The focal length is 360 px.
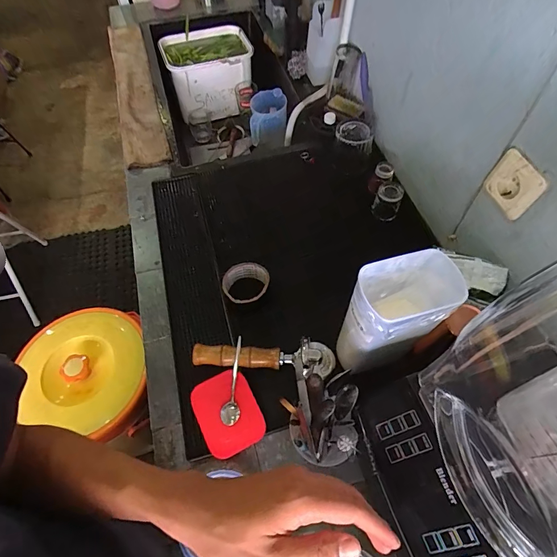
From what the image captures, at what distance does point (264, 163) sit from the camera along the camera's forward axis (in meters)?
0.876

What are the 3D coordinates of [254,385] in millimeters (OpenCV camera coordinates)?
(-42, 191, 653)

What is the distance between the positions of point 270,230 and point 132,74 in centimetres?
61.5

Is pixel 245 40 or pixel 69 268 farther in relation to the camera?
pixel 69 268

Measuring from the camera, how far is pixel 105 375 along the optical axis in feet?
2.474

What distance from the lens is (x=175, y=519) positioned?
0.286 m

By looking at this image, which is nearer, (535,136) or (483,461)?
(483,461)

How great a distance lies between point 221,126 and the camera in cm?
127.2

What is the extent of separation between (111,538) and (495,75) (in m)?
0.754

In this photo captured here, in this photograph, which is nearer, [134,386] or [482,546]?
[482,546]

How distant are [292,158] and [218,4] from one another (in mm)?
757

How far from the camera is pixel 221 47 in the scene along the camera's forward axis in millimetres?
1224

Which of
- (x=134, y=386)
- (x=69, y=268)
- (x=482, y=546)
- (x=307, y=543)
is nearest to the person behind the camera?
(x=307, y=543)

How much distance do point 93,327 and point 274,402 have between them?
44.1 cm

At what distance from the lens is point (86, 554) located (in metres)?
0.353

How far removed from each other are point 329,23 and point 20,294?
1505mm

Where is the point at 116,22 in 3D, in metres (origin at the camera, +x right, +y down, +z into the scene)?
(-0.571, -0.901, 1.282)

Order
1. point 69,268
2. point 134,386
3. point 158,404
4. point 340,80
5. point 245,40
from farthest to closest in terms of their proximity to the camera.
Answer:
point 69,268 → point 245,40 → point 340,80 → point 134,386 → point 158,404

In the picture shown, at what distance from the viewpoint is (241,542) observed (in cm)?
26.4

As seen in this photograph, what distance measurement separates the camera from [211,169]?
2.874 feet

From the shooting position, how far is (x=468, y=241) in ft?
2.160

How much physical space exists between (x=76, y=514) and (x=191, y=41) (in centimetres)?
131.6

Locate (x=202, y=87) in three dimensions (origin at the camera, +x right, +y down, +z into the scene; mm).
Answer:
(-239, -600, 1147)
